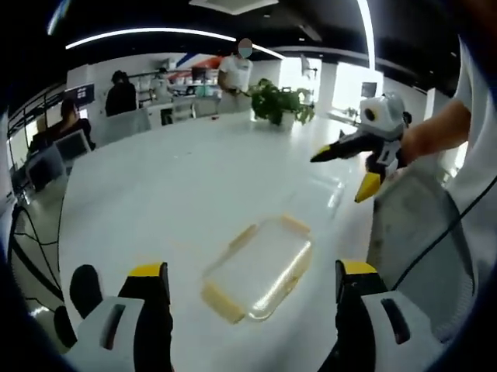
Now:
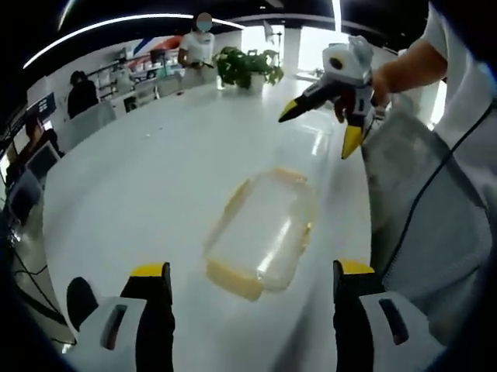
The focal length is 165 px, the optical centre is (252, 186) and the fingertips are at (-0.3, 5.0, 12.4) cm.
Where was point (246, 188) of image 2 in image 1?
[251, 231]
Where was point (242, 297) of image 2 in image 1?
[225, 318]
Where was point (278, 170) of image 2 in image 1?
[285, 218]
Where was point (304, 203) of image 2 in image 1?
[301, 253]
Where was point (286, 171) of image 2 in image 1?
[291, 220]
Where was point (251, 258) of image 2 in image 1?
[241, 291]
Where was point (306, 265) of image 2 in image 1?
[286, 306]
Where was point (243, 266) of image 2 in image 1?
[232, 295]
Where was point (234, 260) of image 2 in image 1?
[227, 288]
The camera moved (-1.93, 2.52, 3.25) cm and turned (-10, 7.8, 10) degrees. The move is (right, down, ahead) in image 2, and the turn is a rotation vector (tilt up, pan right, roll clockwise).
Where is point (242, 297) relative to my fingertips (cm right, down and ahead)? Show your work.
Match in image 1: (225, 318)
Lens distortion: large, but it has little effect on this depth
Corrected for the turn = (225, 318) rotated by (10, -7.8, -10) degrees = (225, 283)
Disparity in x = 225 - 242 = -17 px
Pixels from centre = 225 - 252 = -27 px
Depth = (focal length · move right - pixels from centre · move ahead) / disparity = (165 · (-1.93) - (-27) · 3.25) / (-17) = (-318.45 - (-87.75)) / (-17) = -230.7 / (-17) = 13.6 cm
Right of the camera ≈ -1.0 cm
Down from the camera ≈ 10.9 cm
From the fingertips = (right, down, depth) - fingertips = (-1.0, 10.9, 13.6) - (-0.3, 5.0, 12.4) = (-0.7, 5.9, 1.2) cm
Between the fingers? no
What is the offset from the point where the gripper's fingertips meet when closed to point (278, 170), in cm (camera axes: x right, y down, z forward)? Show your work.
Match in image 1: (285, 218)
Lens distortion: small
Corrected for the turn = (285, 218) rotated by (10, -7.8, -10) degrees = (264, 185)
Disparity in y = 185 - 170 = 15 px
Pixels from centre = 185 - 186 = -1 px
Depth = (focal length · move down - pixels from centre · move ahead) / disparity = (165 · 2.52 - (-1) · 3.25) / 15 = (415.8 - (-3.25)) / 15 = 419.05 / 15 = 27.9 cm
Right of the camera = (x - centre x) · depth / focal length = (278 - 252) · 27.9 / 165 = 4.4 cm
Down from the camera = (y - centre y) · depth / focal length = (170 - 186) · 27.9 / 165 = -2.7 cm
From the fingertips = (right, down, depth) - fingertips = (4.4, -2.7, 27.9) - (-0.3, 5.0, 12.4) = (4.7, -7.7, 15.5) cm
Between the fingers? no
